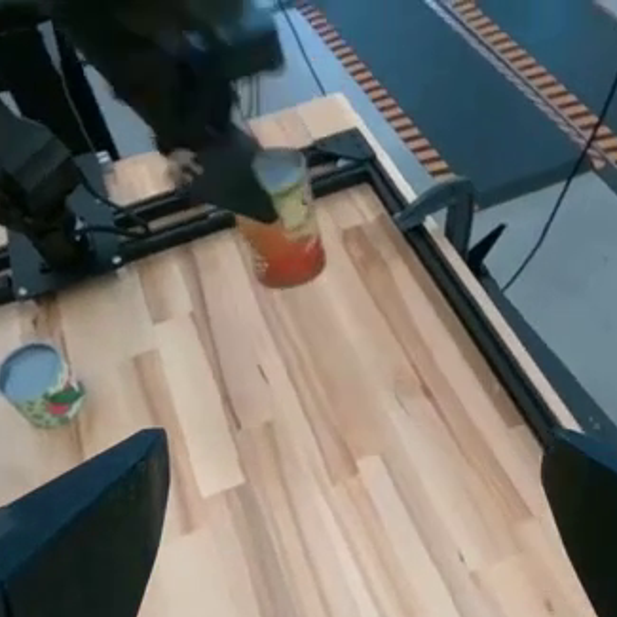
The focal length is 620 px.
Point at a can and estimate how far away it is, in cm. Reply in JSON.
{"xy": [38, 386], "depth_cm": 56.8}
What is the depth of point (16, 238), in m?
0.726
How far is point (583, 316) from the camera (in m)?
1.621
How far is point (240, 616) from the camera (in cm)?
49.3
